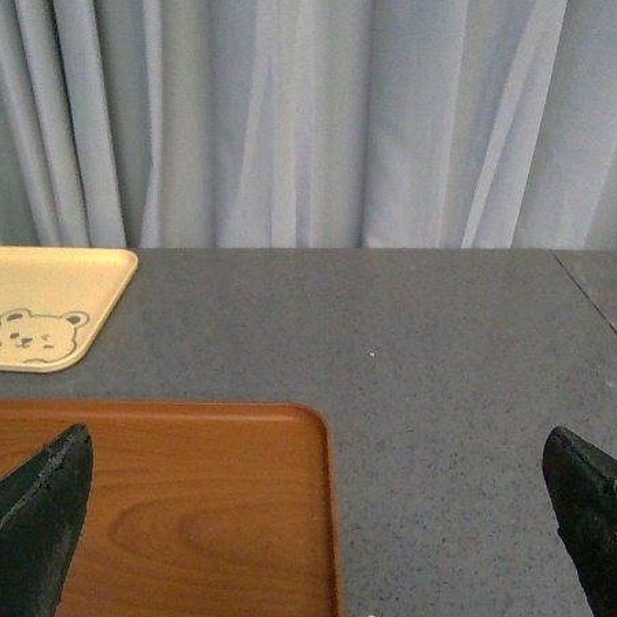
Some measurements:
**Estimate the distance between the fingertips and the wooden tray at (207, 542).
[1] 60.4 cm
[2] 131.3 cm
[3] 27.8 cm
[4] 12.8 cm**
[3]

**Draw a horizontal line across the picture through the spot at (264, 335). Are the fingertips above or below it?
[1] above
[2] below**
[2]

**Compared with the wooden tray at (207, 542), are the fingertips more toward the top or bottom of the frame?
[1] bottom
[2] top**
[2]

